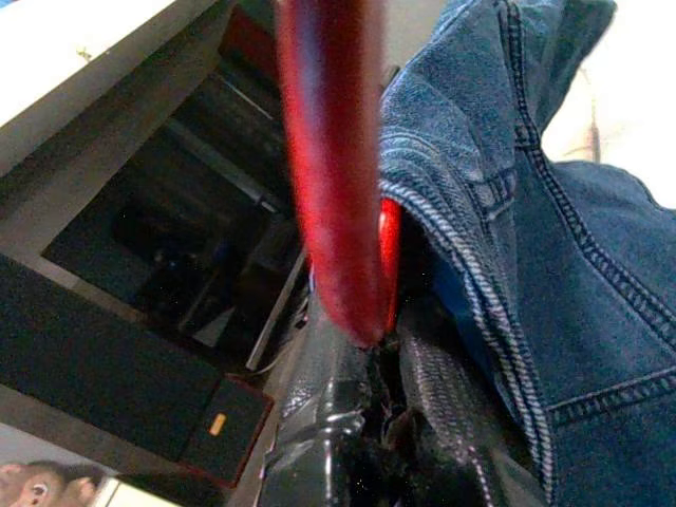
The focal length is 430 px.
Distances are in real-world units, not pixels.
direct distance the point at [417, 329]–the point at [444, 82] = 9 cm
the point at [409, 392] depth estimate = 6 cm
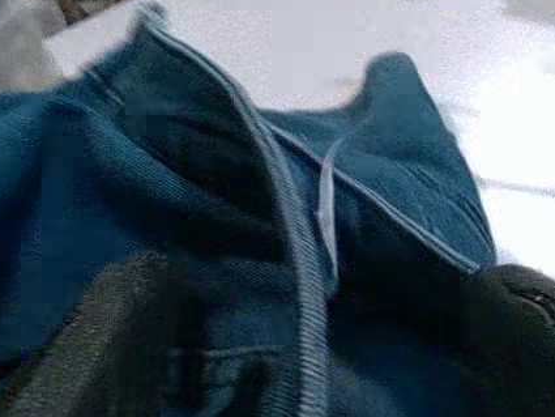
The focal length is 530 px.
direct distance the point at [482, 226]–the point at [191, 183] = 13 cm
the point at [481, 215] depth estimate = 22 cm
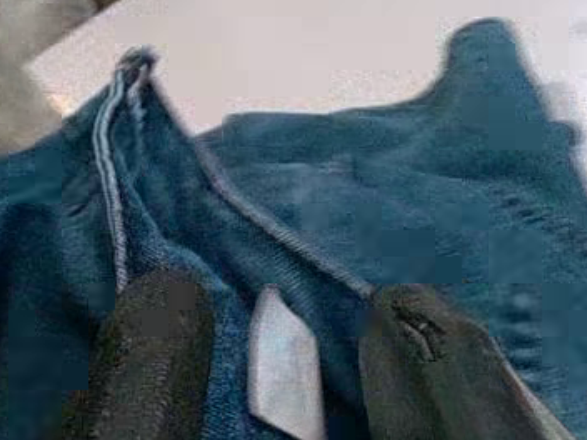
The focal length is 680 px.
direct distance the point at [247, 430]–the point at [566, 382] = 9 cm
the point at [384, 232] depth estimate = 18 cm
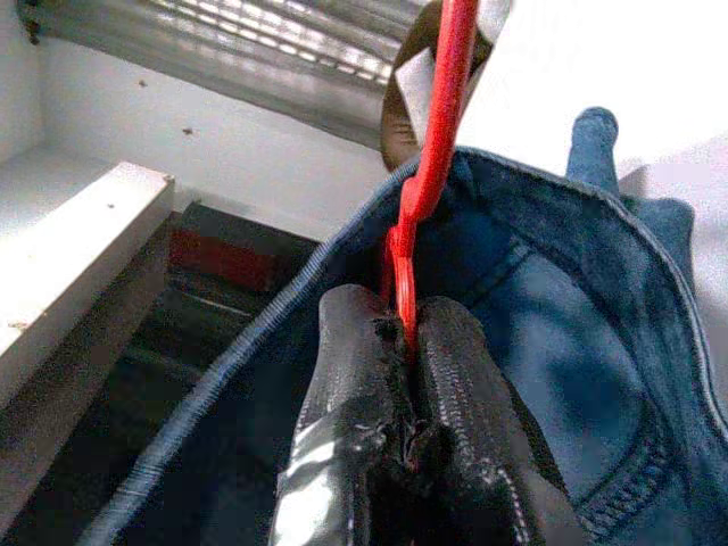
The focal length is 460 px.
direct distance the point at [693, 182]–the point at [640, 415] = 12 cm
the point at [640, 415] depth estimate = 15 cm
